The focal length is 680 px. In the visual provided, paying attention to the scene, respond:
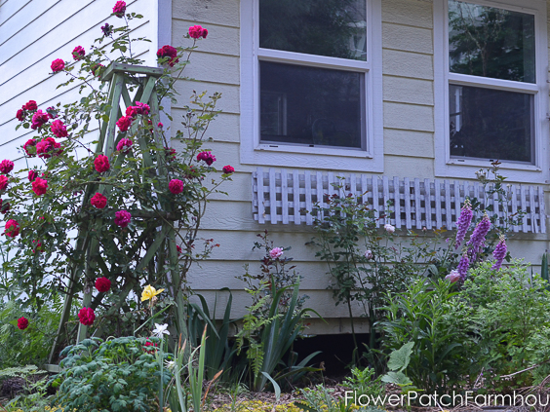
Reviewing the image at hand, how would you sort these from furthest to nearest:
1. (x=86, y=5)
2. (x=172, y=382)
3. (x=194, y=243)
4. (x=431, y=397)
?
(x=86, y=5), (x=194, y=243), (x=431, y=397), (x=172, y=382)

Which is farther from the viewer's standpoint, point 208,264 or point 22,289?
point 208,264

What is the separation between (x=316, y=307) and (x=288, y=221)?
0.63 metres

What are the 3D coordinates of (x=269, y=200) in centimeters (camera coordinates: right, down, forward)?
(-4, -4, 446)

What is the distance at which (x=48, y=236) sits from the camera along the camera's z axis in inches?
134

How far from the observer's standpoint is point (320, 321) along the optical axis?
4721mm

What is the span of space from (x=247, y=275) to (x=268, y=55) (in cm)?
149

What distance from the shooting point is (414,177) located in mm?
5024

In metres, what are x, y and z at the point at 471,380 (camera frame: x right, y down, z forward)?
(0.96, 0.85, 3.39)

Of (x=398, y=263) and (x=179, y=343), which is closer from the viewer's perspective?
(x=179, y=343)

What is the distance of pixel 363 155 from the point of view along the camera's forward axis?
4838 millimetres

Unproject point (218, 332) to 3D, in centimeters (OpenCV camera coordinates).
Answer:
(-35, 78, 421)

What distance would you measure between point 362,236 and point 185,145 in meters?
1.38

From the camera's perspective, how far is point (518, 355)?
330 centimetres

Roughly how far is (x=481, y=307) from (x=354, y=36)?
7.60ft

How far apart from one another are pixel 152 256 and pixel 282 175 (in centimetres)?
127

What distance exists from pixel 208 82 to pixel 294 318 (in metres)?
1.60

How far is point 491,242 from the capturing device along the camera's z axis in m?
5.07

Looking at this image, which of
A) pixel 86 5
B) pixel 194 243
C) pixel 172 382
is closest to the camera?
pixel 172 382

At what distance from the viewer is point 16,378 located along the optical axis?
371 centimetres

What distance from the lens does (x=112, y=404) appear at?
2.55 m

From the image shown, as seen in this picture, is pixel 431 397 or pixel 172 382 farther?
pixel 431 397

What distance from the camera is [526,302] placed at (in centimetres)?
333
